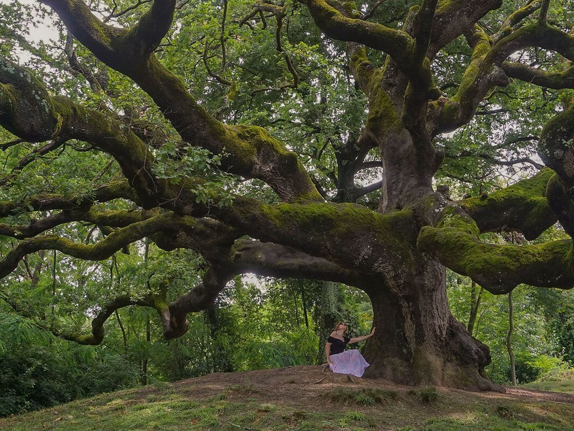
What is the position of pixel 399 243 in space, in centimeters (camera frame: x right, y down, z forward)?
(199, 50, 800)

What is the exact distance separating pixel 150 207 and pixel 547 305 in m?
14.6

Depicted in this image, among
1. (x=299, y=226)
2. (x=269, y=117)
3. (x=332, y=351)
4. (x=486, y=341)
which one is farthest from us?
(x=486, y=341)

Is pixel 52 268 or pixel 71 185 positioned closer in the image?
pixel 71 185

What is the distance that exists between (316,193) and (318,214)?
1175mm

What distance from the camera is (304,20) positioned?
521 inches

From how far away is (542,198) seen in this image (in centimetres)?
801

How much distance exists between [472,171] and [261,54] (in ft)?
23.5

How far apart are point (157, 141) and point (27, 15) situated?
5.83 metres

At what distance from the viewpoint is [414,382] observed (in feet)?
25.8

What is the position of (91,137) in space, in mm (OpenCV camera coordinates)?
(-2543, -1019, 5869)

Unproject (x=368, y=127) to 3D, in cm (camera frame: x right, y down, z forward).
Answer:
(180, -193, 1000)

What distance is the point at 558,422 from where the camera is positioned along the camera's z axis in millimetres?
5820

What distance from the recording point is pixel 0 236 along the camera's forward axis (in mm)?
10924

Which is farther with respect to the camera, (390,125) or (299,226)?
(390,125)

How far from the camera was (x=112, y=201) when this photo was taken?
12.8 meters

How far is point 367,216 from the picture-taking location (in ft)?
26.2

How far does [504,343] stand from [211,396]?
547 inches

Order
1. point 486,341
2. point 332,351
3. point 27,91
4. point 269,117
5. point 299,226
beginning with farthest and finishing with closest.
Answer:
1. point 486,341
2. point 269,117
3. point 332,351
4. point 299,226
5. point 27,91

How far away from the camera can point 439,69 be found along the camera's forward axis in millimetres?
13759

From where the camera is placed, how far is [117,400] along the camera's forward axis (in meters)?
7.97

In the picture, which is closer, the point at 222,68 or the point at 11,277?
the point at 222,68

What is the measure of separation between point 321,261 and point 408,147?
2869 mm
